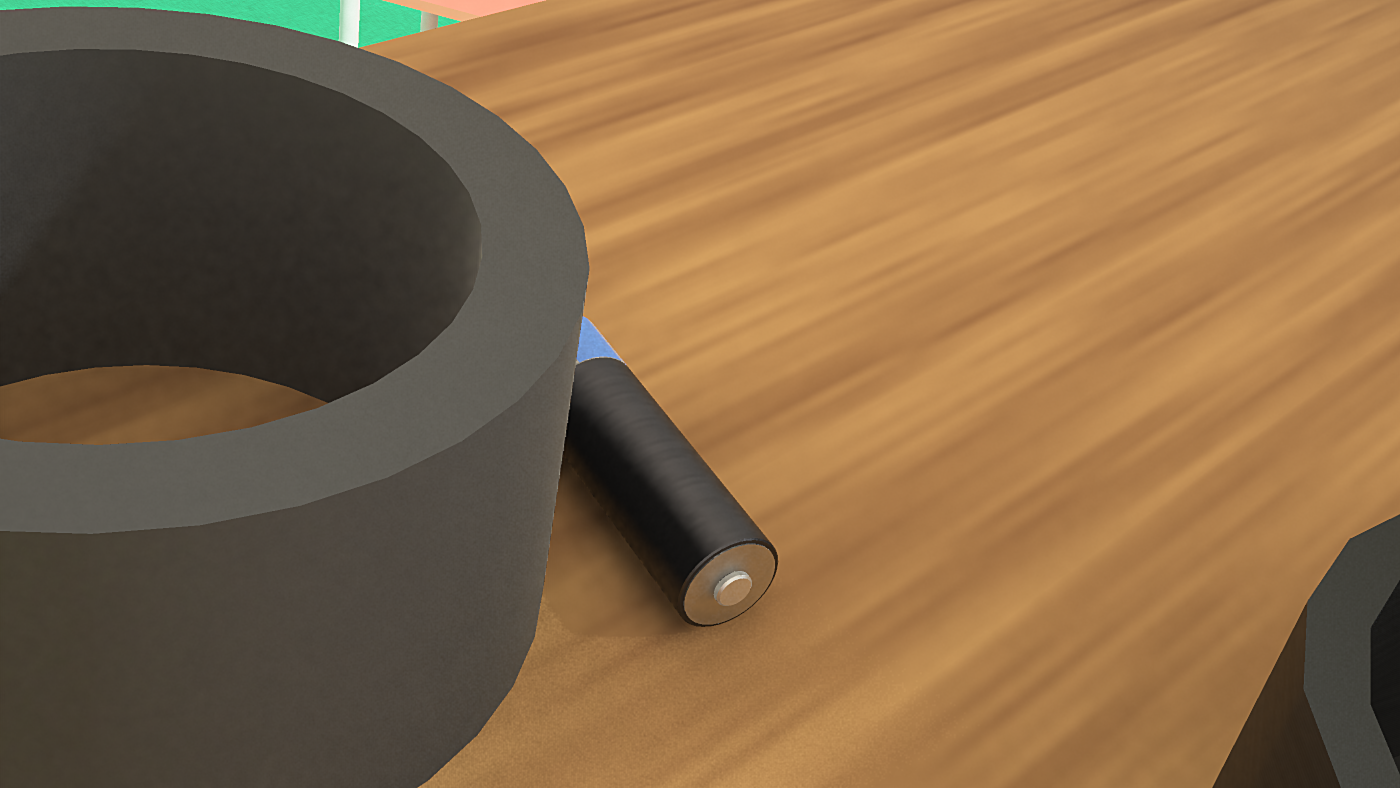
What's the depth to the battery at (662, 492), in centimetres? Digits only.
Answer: 21.3
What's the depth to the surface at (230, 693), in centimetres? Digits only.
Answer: 15.9
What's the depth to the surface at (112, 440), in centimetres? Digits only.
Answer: 22.4
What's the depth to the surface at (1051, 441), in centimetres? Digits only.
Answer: 25.8
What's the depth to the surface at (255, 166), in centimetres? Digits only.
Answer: 21.9
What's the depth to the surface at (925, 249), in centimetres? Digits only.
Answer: 29.7
